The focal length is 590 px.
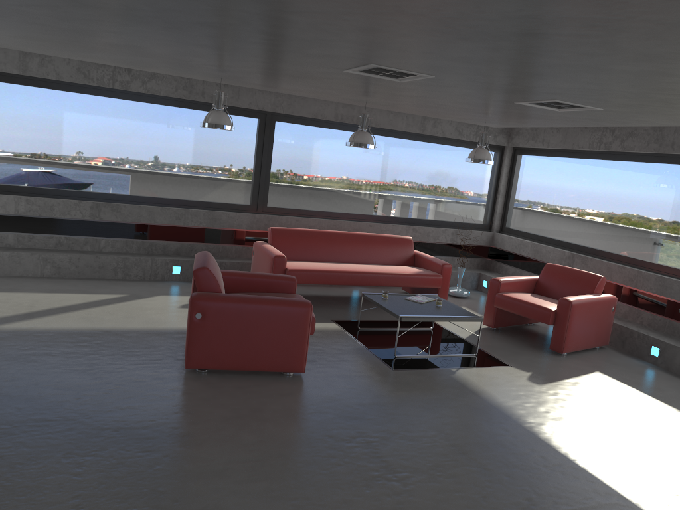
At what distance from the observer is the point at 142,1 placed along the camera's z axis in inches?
130

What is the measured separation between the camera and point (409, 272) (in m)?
7.93

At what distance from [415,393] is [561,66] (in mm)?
2862

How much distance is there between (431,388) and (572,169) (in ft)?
17.2

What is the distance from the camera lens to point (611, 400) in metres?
5.51

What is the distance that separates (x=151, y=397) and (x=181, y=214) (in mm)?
4282

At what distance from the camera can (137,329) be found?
19.4 feet

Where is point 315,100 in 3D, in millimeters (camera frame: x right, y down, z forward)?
(-367, -2273, 8669)

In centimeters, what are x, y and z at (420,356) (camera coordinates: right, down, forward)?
(84, 105, 610)

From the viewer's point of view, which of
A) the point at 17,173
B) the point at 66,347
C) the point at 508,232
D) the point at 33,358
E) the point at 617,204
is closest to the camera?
the point at 33,358

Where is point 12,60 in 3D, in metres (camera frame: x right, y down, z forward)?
(-3.97, -2.37, 7.16)

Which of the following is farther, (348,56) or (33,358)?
(33,358)

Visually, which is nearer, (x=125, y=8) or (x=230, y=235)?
(x=125, y=8)

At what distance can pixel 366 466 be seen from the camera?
12.4 ft

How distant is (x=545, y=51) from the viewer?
331cm

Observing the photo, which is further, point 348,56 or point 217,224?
point 217,224

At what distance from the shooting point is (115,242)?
26.3 ft

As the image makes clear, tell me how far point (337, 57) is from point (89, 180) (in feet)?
16.0

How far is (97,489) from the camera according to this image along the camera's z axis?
3194mm

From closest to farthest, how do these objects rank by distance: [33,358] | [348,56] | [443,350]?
[348,56]
[33,358]
[443,350]

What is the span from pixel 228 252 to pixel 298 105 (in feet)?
7.80

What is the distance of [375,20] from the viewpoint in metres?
3.08

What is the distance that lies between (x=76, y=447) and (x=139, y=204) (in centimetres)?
502
